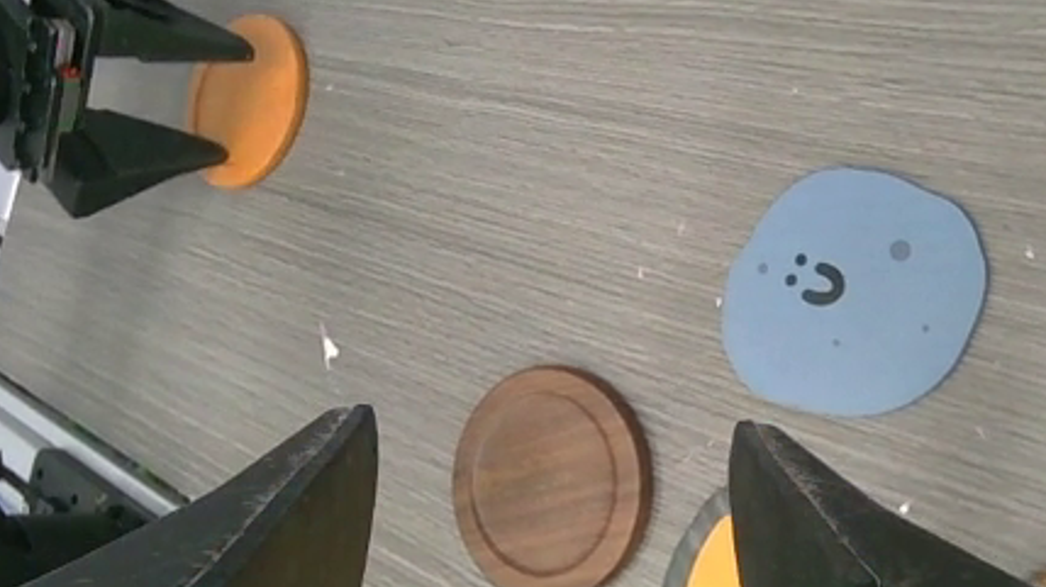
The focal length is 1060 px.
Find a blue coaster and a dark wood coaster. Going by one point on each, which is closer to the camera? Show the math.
Blue coaster: at (854, 286), depth ≈ 34.4 cm
Dark wood coaster: at (549, 481), depth ≈ 39.8 cm
Depths: 34.4 < 39.8
Closer to the camera: blue coaster
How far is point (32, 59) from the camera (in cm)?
43.9
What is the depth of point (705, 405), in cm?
37.2
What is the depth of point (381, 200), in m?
0.48
